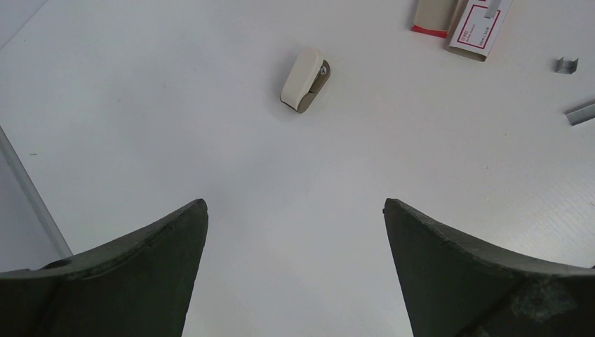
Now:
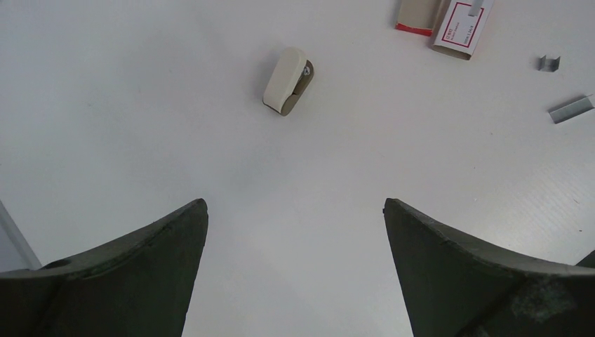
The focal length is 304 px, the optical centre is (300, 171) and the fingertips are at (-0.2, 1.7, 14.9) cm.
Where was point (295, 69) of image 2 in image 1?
[312, 68]
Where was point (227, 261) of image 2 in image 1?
[237, 258]
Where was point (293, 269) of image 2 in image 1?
[303, 266]
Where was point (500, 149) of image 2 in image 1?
[514, 151]
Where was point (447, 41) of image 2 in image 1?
[462, 42]
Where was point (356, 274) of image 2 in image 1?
[365, 273]
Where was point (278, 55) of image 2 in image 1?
[296, 55]
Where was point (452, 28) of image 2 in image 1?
[468, 30]
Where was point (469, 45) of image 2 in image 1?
[485, 46]
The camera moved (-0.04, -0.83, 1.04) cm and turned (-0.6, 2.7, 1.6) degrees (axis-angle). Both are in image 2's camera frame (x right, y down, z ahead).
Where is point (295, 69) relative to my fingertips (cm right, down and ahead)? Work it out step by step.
In image 1: (312, 68)
Lens distortion: small
With the camera's turn undone = (312, 68) rotated by (0.6, -2.7, -1.6) degrees = (295, 64)
Shift in y = 64 − 69 = -5 px, too small to triangulate
Estimated depth ≈ 29.4 cm
Right of the camera = (x − centre x) × depth / focal length = (295 − 300) × 29.4 / 304 = -0.5 cm
Down from the camera = (y − centre y) × depth / focal length = (69 − 171) × 29.4 / 304 = -9.9 cm
Offset = (right, down, depth) − fingertips = (-0.5, -9.9, 29.4) − (-0.2, 1.7, 14.9) = (-0.3, -11.6, 14.5) cm
Is that point where the fingertips would close? no
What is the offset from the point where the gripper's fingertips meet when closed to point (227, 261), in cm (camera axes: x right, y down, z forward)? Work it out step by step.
In image 1: (237, 258)
Lens distortion: small
With the camera's turn undone = (237, 258) rotated by (0.6, -2.7, -1.6) degrees = (225, 257)
Shift in y = 257 − 261 = -4 px, too small to triangulate
Estimated depth ≈ 33.3 cm
Right of the camera = (x − centre x) × depth / focal length = (227 − 300) × 33.3 / 304 = -8.0 cm
Down from the camera = (y − centre y) × depth / focal length = (261 − 171) × 33.3 / 304 = 9.9 cm
Offset = (right, down, depth) − fingertips = (-8.0, 9.9, 33.3) − (-0.2, 1.7, 14.9) = (-7.8, 8.2, 18.4) cm
Is that point where the fingertips would close? no
